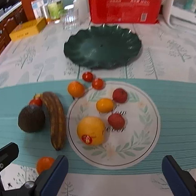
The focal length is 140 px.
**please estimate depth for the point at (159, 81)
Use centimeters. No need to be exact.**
33 centimeters.

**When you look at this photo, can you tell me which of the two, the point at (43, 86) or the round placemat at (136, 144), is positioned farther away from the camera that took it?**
The point at (43, 86).

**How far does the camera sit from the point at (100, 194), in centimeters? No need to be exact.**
21 centimeters.

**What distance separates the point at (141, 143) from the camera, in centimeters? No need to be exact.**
25 centimeters.

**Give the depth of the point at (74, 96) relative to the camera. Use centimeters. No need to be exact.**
31 centimeters.

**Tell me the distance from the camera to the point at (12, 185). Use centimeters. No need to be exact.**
22 centimeters.

